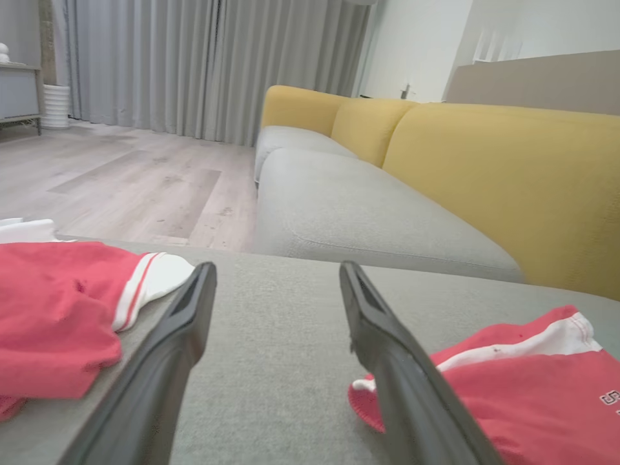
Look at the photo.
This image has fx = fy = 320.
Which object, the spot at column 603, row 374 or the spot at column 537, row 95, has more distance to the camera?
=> The spot at column 537, row 95.
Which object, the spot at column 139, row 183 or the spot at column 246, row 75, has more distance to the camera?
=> The spot at column 246, row 75.
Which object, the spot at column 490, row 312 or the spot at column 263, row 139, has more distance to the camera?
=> The spot at column 263, row 139.
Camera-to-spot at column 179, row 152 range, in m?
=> ~2.64 m.
